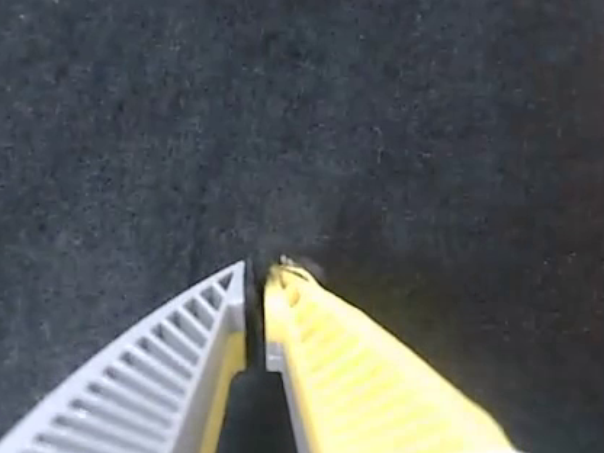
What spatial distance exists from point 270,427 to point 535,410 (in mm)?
54

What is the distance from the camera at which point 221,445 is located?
136 mm

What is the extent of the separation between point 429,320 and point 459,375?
1.3cm

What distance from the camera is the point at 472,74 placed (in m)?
0.141

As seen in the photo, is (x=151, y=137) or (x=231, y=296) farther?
(x=151, y=137)

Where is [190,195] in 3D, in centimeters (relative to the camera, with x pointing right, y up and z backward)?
(-2.3, 0.7, -13.8)

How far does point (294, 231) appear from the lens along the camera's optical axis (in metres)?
0.138

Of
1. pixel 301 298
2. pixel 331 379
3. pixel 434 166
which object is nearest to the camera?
pixel 331 379

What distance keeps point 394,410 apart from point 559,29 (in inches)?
3.76

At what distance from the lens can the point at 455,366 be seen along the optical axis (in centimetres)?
13.9

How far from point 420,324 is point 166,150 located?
0.210ft

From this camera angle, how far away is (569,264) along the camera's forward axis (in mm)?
141

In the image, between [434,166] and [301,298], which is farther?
[434,166]

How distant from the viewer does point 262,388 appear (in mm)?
136

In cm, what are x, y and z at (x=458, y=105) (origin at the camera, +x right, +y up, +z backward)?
(3.4, 2.6, -14.1)

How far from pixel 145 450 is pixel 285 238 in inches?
2.48

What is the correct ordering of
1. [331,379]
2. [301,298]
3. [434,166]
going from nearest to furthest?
[331,379]
[301,298]
[434,166]

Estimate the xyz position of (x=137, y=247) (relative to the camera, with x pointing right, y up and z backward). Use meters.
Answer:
(-0.034, -0.004, -0.137)

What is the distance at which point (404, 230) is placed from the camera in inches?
5.49

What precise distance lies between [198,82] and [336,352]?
67mm

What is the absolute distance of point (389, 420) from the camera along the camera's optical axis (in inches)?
3.50

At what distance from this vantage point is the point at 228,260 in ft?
0.452

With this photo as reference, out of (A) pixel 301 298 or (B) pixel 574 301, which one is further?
(B) pixel 574 301
